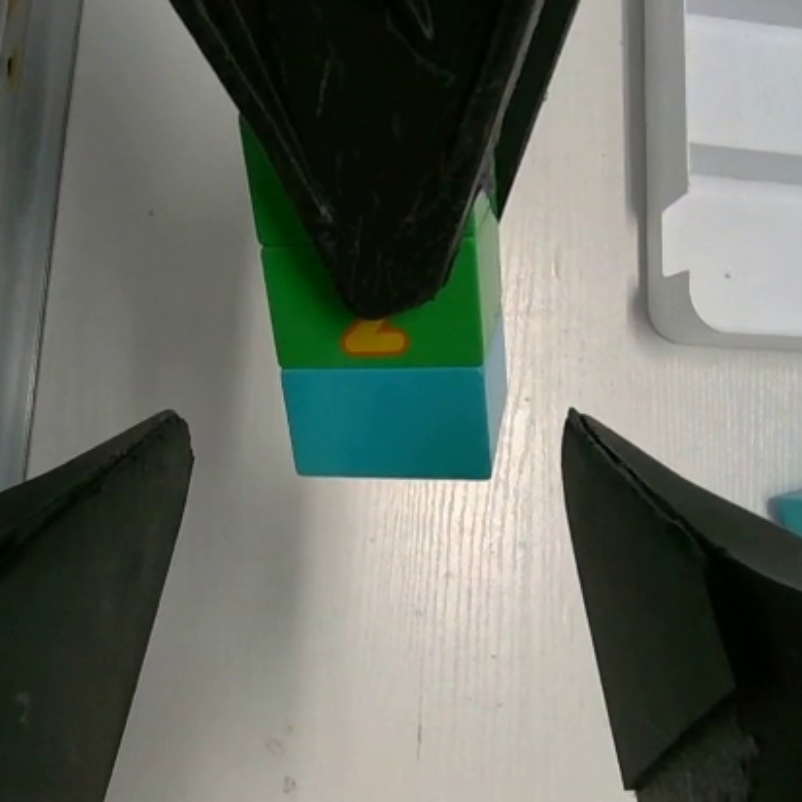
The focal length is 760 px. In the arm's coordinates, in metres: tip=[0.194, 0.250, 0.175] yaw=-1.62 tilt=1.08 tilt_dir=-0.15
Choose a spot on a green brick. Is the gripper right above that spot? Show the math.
Green brick: pixel (447, 331)
Going straight down, the gripper lands at: (374, 432)
Offset right in the image ≈ 0.003 m
Offset up in the image ≈ 0.011 m
Image right, in the arm's axes = (cos(yaw), sin(yaw)) = (cos(-1.62), sin(-1.62)) = (-0.049, -0.999)
Image up, in the arm's axes = (-sin(yaw), cos(yaw)) = (0.999, -0.049)
Move = offset right × image right + offset up × image up = 0.003 × (-0.049, -0.999) + 0.011 × (0.999, -0.049) = (0.011, -0.004) m
Goal = tip + move = (0.194, 0.250) + (0.011, -0.004) = (0.205, 0.246) m
Distance to move = √(0.011² + (-0.004)²) = 0.012 m
Lined up (within 0.02 m)? 0.012 < 0.02, so yes
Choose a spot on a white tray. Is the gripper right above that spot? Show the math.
White tray: pixel (791, 239)
Going straight down, the gripper lands at: (374, 432)
Offset right in the image ≈ 0.216 m
Offset up in the image ≈ 0.103 m
Image right, in the arm's axes = (cos(yaw), sin(yaw)) = (cos(-1.62), sin(-1.62)) = (-0.049, -0.999)
Image up, in the arm's axes = (-sin(yaw), cos(yaw)) = (0.999, -0.049)
Move = offset right × image right + offset up × image up = 0.216 × (-0.049, -0.999) + 0.103 × (0.999, -0.049) = (0.092, -0.221) m
Goal = tip + move = (0.194, 0.250) + (0.092, -0.221) = (0.286, 0.029) m
Distance to move = √(0.092² + (-0.221)²) = 0.239 m
Lined up (within 0.02 m)? 0.239 ≥ 0.02, so no
